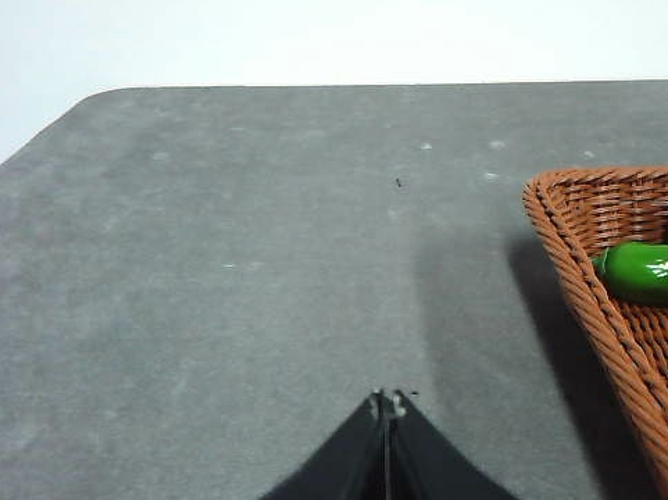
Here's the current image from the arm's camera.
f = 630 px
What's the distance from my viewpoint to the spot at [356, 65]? That's 75.9 cm.
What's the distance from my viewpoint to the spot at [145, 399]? That's 31.0 cm.
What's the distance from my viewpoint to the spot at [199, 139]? That's 62.4 cm.
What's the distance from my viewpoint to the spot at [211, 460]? That's 27.4 cm.
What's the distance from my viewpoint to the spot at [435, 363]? That's 32.0 cm.
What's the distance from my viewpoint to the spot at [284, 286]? That's 39.0 cm.
